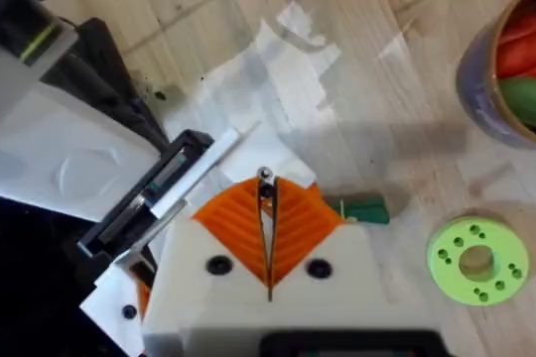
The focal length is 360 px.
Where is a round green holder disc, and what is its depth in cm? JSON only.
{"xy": [484, 287], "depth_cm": 36.1}
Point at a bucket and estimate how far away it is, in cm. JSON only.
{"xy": [484, 104], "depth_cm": 30.3}
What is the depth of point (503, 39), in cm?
30.7
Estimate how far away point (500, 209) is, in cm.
37.0
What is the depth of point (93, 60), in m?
0.433
